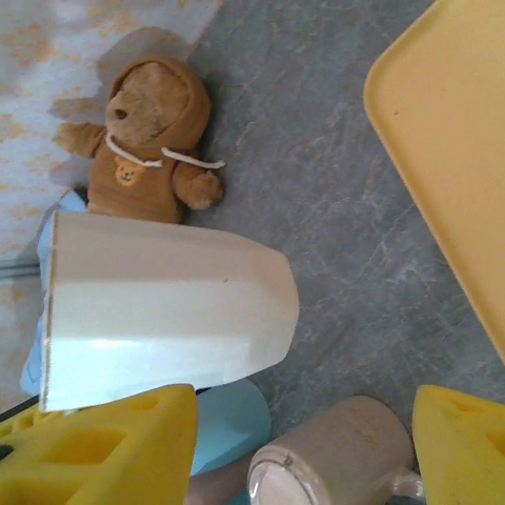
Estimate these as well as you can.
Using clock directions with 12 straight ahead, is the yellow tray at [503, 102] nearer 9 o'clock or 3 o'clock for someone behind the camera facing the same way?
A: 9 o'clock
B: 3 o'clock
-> B
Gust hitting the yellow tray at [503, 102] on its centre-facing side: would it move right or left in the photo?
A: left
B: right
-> B
